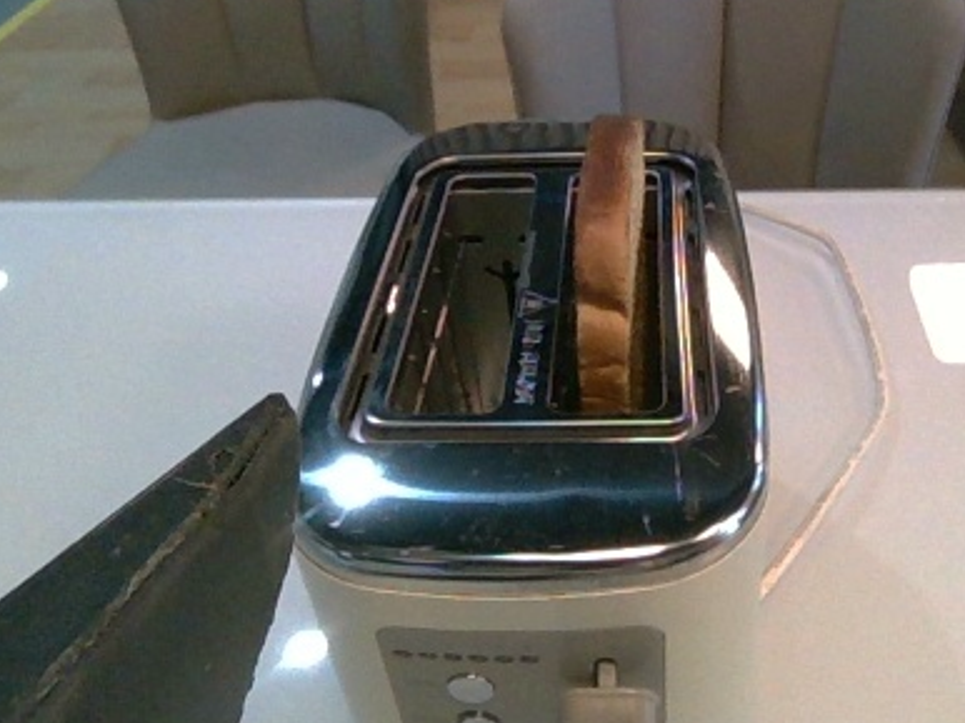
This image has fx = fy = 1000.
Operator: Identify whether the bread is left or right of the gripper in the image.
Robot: left
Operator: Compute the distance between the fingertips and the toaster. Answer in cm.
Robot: 19.0 centimeters
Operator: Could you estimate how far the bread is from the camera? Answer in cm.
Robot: 33.6 centimeters
